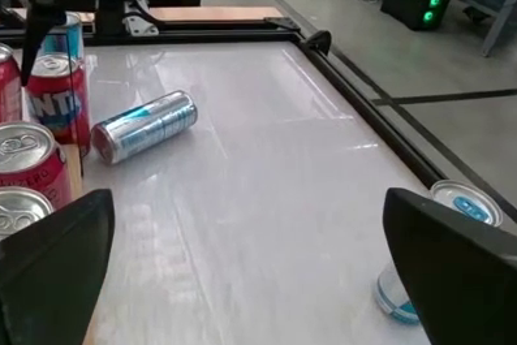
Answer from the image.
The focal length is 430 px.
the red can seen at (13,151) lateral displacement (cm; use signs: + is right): -13.6
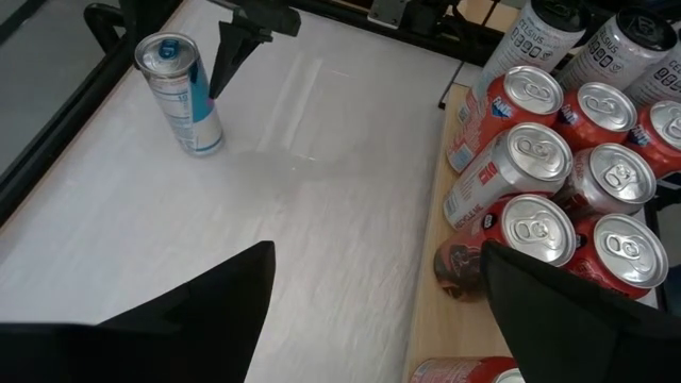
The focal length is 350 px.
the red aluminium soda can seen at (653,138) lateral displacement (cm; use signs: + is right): 26.1
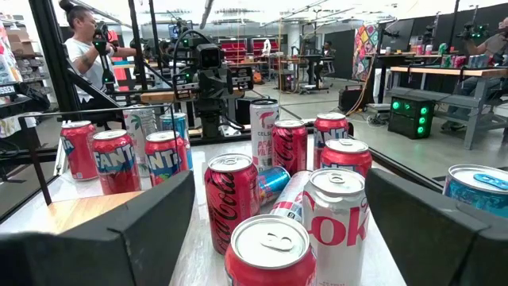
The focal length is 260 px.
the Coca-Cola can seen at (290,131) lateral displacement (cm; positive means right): 5.0
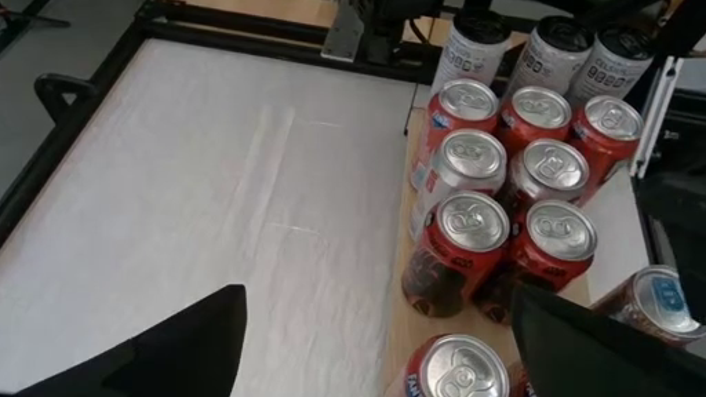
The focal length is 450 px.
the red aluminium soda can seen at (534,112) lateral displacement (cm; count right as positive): 17.1
